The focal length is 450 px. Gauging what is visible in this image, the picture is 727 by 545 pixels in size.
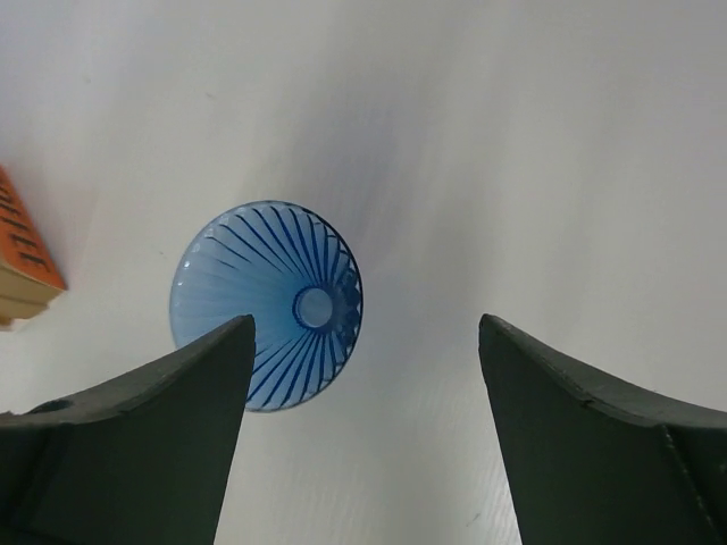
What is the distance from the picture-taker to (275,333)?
245 mm

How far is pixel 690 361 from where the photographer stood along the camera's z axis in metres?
0.234

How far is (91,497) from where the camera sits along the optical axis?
0.064 m

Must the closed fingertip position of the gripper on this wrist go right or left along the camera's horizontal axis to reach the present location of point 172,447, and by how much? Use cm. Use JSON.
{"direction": "left", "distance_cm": 3.8}

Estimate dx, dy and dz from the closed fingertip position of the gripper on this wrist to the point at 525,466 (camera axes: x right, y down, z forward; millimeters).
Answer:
(39, 29, -44)

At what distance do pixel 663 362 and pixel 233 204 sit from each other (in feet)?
0.900

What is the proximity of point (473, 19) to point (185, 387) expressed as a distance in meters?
0.281

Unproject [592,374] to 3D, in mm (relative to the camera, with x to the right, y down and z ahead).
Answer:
(47, 21, 93)

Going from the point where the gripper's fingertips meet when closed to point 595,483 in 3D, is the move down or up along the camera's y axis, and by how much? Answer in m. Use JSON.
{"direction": "down", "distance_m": 0.018}

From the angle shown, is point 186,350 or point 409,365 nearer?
point 186,350

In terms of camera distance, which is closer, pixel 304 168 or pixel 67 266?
pixel 304 168

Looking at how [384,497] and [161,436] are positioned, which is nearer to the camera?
[161,436]

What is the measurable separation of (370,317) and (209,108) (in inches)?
7.33

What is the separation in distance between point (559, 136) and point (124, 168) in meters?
0.296

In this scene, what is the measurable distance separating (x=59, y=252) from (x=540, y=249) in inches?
13.13

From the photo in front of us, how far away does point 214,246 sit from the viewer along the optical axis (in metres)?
0.214

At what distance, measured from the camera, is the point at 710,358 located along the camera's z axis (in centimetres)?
23.2

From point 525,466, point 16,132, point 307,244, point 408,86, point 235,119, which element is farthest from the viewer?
point 16,132

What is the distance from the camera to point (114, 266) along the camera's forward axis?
313 millimetres

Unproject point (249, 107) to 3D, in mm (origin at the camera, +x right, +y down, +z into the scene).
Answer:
(-82, -116, 304)

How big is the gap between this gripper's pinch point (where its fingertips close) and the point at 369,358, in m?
0.124

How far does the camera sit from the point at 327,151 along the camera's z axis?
289 mm

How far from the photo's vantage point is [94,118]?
330mm

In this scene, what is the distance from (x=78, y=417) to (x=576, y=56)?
0.299m

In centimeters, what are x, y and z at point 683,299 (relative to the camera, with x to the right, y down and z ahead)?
(17.0, 1.3, 23.8)

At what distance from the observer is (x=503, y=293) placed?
257mm

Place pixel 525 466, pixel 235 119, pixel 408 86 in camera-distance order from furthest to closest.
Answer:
1. pixel 235 119
2. pixel 408 86
3. pixel 525 466
